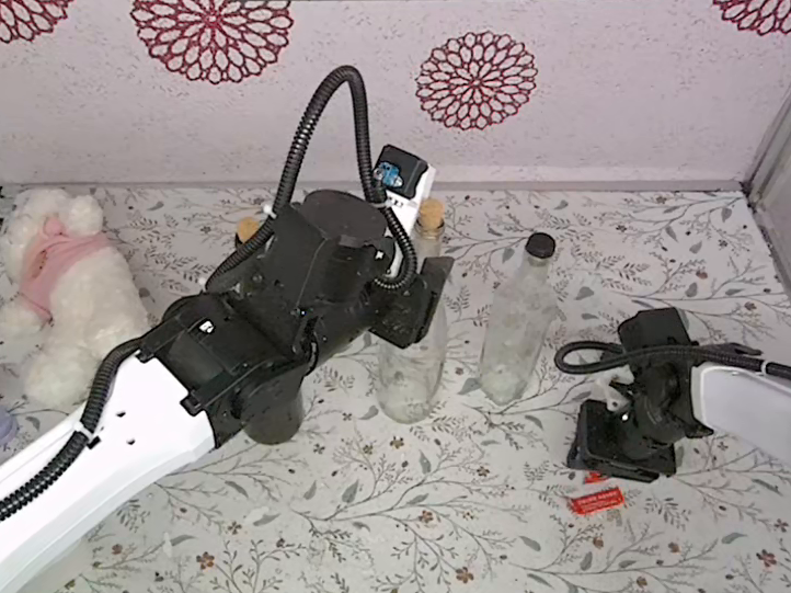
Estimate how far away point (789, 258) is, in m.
1.223
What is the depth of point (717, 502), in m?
0.923
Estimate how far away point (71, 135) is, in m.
1.205
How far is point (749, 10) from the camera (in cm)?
106.2
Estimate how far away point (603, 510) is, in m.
0.918
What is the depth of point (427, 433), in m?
0.983
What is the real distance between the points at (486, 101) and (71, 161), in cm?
62.8
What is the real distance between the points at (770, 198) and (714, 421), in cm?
73.2
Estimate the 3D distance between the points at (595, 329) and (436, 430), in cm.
26.8
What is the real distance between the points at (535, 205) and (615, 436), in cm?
46.6
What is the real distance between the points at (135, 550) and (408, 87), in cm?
70.0
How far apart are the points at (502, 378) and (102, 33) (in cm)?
69.1
